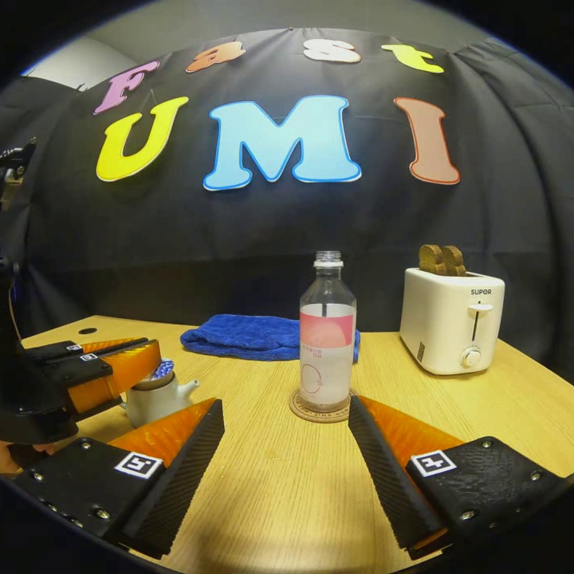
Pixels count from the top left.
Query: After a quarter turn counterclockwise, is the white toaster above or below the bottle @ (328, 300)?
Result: Above.
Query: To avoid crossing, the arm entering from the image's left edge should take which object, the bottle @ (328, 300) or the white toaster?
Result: The bottle.
